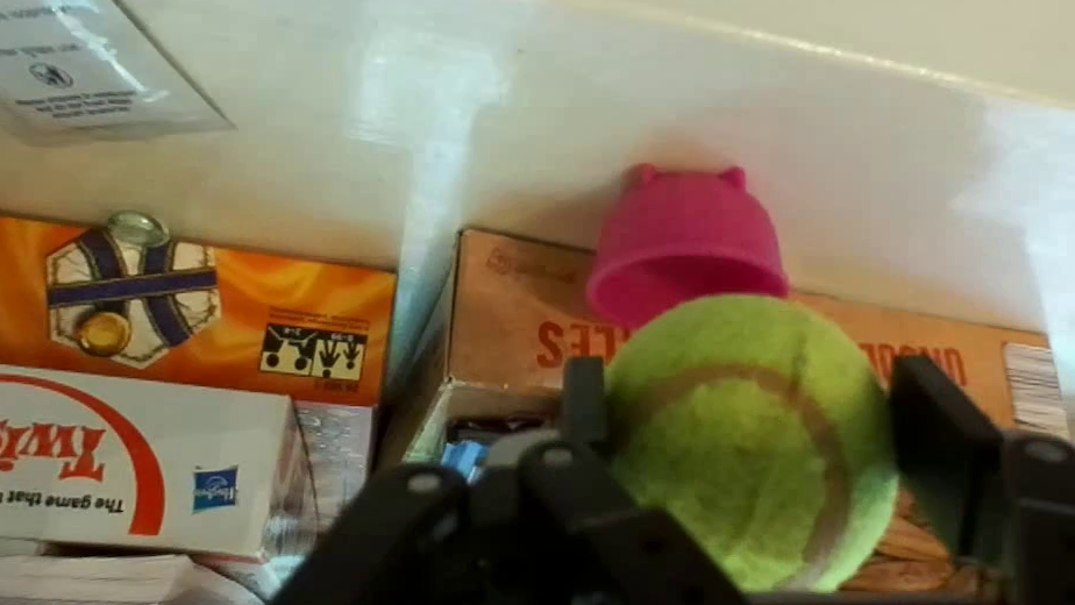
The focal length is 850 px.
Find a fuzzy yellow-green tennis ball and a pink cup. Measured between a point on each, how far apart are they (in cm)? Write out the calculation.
Fuzzy yellow-green tennis ball: at (745, 392), depth ≈ 14.9 cm
Pink cup: at (688, 244), depth ≈ 22.2 cm
Gap across the image ≈ 3.0 cm
Depth gap = 22.2 - 14.9 = 7.3 cm
Total distance = √(gap across the image² + depth gap²) = √(3.0² + 7.3²) = 7.9 cm
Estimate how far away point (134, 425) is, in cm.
25.8
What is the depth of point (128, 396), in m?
0.260
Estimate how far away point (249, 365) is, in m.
0.284
